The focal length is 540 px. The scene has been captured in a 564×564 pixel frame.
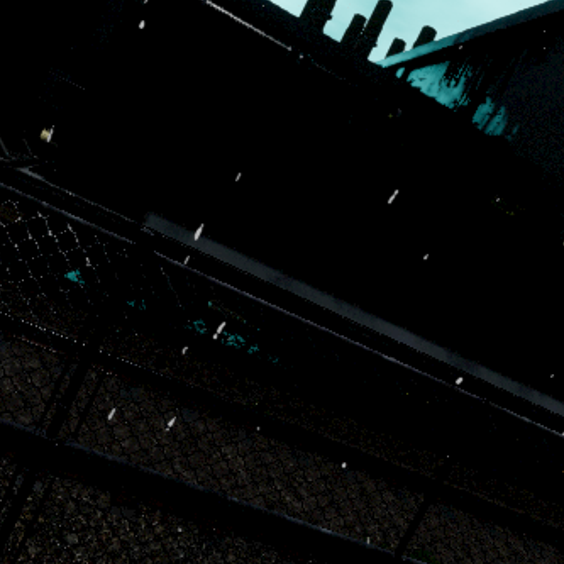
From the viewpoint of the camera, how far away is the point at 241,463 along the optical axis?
5.63 meters

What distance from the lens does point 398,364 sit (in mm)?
2956

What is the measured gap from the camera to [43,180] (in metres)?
6.99

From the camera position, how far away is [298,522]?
9.98 feet

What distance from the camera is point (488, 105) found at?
2673 cm

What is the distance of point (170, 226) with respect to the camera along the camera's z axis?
25.0 feet
